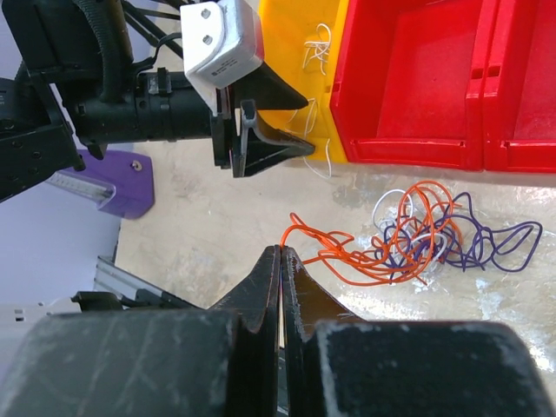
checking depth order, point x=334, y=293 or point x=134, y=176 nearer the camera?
point x=334, y=293

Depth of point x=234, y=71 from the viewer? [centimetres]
22.5

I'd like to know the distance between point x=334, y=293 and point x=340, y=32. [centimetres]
25.5

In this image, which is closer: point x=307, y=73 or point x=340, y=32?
point x=340, y=32

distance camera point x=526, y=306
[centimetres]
25.9

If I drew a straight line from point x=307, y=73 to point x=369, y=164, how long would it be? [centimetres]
15.0

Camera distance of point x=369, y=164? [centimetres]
35.7

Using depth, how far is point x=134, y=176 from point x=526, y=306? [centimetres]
59.4

